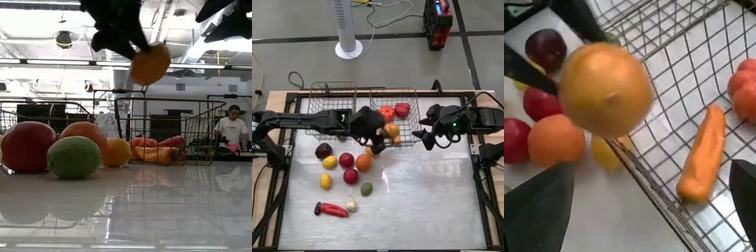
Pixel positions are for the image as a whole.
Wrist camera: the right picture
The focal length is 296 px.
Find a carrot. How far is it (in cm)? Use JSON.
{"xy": [703, 153], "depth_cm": 33.9}
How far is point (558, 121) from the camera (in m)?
0.386
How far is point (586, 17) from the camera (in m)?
0.216
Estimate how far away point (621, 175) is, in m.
0.395
